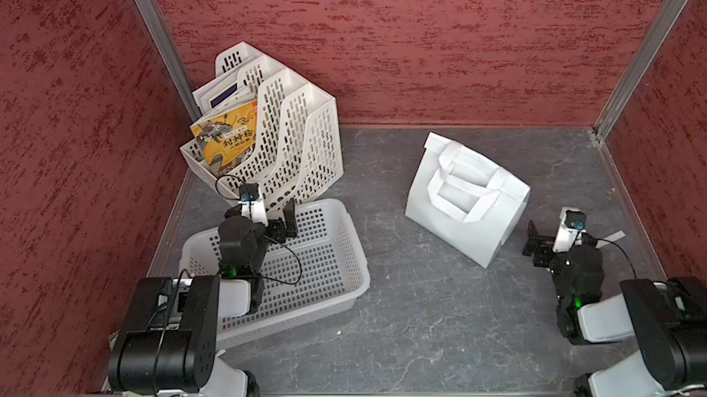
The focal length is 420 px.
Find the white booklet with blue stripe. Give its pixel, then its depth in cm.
(217, 100), 95.1 cm
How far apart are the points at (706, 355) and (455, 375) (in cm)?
46.4
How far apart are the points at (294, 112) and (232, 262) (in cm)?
37.7
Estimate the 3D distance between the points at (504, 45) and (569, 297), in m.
0.630
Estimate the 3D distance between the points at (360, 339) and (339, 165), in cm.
42.7
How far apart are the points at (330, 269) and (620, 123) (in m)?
0.905
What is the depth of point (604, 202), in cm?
107.7
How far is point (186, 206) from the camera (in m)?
1.080
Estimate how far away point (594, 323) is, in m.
0.657
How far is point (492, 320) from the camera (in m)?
0.878
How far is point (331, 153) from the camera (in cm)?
101.0
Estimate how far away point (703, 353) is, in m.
0.452
